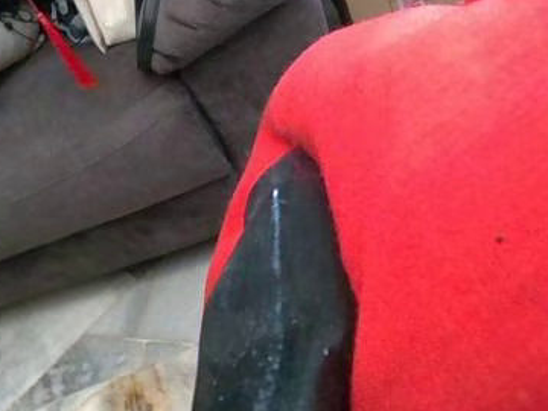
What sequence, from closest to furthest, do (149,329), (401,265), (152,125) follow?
(401,265)
(152,125)
(149,329)

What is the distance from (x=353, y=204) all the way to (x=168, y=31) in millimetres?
803

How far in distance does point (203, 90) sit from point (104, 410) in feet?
1.818

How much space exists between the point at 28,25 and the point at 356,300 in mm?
1113

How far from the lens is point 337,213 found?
2.52 inches

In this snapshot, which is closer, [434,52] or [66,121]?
[434,52]

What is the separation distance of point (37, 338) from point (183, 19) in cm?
73.2

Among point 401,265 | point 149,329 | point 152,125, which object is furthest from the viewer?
point 149,329

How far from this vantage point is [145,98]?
0.905m

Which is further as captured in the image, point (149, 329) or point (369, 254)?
point (149, 329)

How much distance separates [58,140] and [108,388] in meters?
0.431

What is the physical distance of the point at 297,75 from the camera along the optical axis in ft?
0.274

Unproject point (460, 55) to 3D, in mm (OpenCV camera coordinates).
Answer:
(18, -15, 61)

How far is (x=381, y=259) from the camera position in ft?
0.191

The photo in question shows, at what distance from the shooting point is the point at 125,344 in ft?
3.673

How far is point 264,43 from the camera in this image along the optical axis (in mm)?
855

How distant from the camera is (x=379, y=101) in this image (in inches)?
2.52

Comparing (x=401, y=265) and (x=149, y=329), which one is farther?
(x=149, y=329)

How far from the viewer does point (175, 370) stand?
104.0 centimetres

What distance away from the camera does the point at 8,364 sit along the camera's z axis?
47.28 inches

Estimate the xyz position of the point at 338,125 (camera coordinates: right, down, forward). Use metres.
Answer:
(0.007, -0.009, 0.068)

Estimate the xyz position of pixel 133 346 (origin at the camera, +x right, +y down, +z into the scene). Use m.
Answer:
(-0.251, 0.249, 1.112)

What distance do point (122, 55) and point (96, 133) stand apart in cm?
13.6
